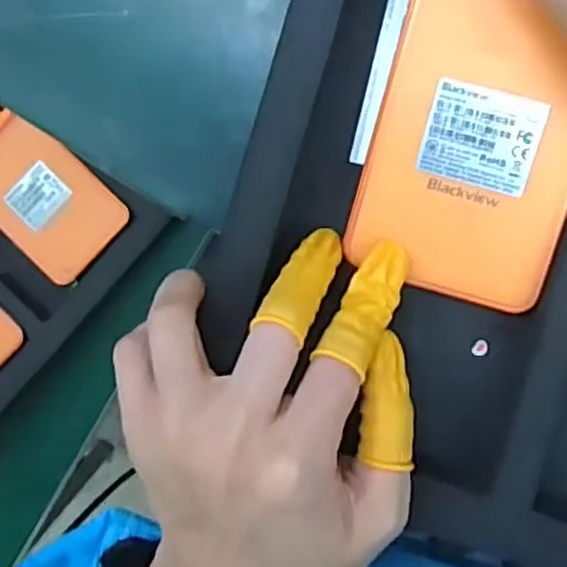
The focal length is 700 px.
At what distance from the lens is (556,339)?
0.255 m

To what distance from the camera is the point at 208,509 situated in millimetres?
241

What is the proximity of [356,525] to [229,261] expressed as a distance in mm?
98

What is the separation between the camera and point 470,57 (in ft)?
0.776

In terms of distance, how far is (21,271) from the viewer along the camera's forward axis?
53.1 centimetres

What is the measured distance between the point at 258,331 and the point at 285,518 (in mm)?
56

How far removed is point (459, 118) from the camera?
244 mm

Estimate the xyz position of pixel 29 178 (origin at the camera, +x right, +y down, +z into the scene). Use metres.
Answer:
(-0.186, -0.080, 0.515)

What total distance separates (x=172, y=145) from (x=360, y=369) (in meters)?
0.122

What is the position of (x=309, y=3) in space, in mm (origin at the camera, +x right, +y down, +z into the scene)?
(9, -103, 241)

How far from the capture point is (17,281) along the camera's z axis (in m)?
0.530

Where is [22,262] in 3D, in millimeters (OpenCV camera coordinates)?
(-191, -20, 531)

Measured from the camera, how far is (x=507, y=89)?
238 millimetres

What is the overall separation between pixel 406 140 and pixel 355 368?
0.083 meters

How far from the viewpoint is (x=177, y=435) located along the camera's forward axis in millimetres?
246

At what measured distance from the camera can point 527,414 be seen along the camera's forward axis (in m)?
0.261
